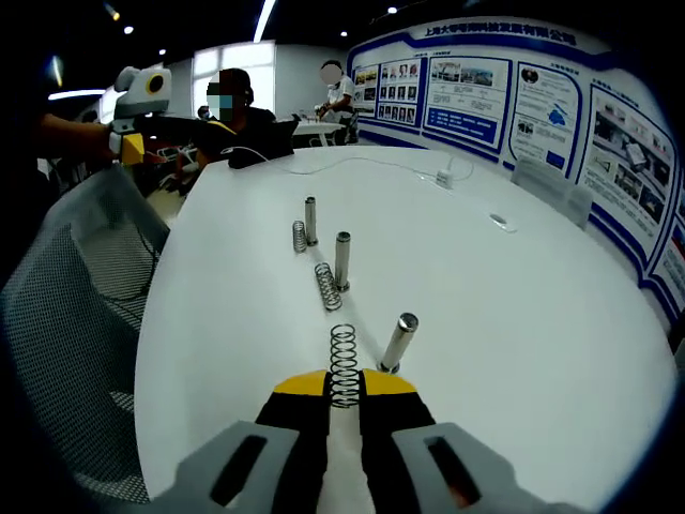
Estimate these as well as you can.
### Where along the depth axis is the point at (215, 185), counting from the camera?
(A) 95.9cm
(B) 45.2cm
(B)

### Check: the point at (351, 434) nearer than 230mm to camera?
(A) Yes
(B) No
(A)

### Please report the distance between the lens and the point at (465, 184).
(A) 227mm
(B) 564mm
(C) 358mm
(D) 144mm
(B)

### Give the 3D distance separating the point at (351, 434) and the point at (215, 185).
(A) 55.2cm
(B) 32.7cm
(A)

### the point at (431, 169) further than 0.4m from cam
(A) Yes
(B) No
(A)

